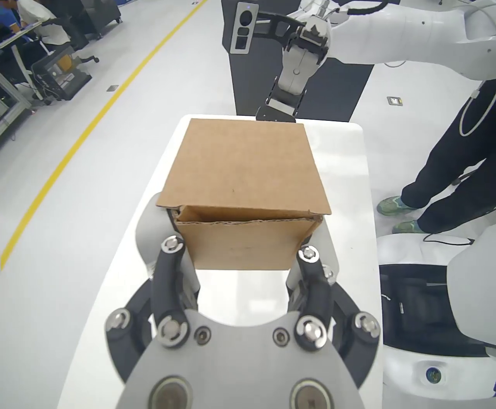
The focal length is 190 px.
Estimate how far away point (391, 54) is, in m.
0.294
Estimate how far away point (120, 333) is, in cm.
6.7
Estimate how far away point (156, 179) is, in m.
0.538
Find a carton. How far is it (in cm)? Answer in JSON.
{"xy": [240, 181], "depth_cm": 9.6}
